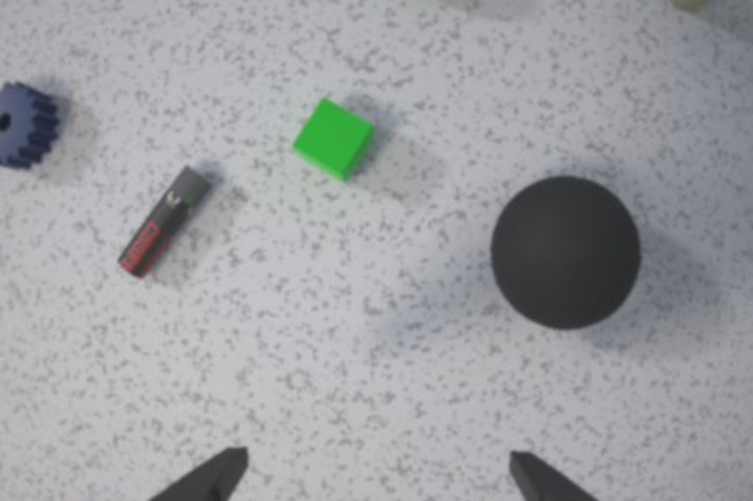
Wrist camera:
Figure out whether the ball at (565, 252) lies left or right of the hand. It's right for the ball at (565, 252).
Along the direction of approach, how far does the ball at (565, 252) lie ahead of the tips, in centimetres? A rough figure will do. 2 centimetres more.
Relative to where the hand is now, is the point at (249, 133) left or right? Left, judging by the image.
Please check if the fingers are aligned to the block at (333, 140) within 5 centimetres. no
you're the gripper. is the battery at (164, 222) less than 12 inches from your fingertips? yes
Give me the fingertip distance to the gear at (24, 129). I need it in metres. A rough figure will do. About 0.20 metres from the gear at (24, 129).
